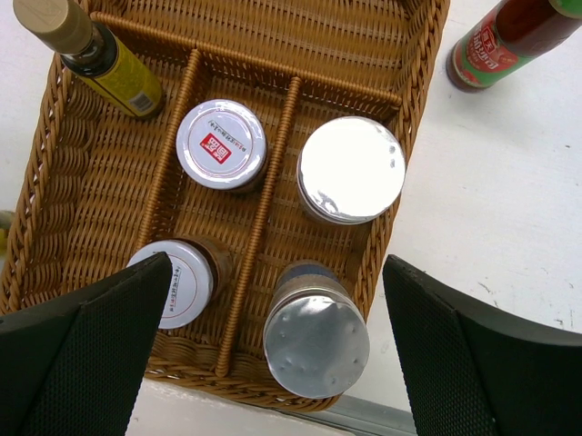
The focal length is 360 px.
Operator: distance from camera to the silver-lidded jar at pixel [316, 341] in centimetres? Round it. Format: JSON
Robot: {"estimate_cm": 19}
Operator: I need to know which is nearer the camera, point [219, 311] or point [228, 143]. Format: JSON
Robot: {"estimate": "point [228, 143]"}
Operator: How far off is point [210, 282] from whoever took this picture in centimetres? Round it. Format: JSON
Robot: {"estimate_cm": 25}
Operator: Let me know the depth of point [155, 418]. I need it in centimetres. Round it. Format: JSON
Robot: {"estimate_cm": 35}
